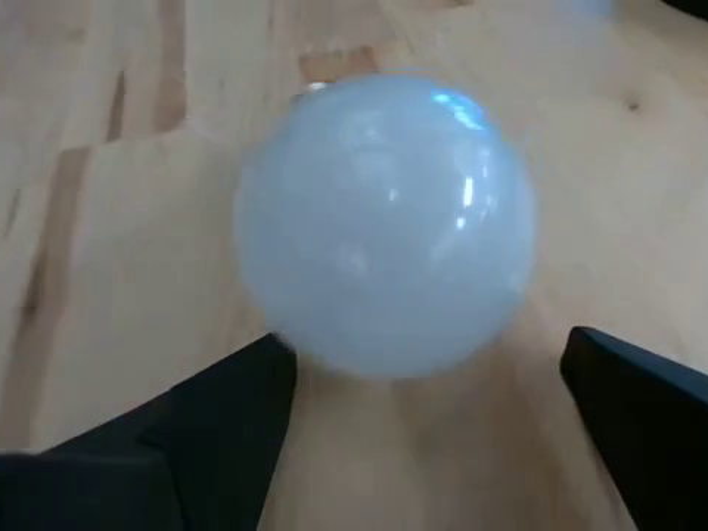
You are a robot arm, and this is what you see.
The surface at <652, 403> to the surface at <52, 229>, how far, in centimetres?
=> around 15.5 cm
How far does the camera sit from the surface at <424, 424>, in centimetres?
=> around 9.9 cm
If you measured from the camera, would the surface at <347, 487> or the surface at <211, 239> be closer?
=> the surface at <347, 487>
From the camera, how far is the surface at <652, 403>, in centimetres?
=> around 7.3 cm
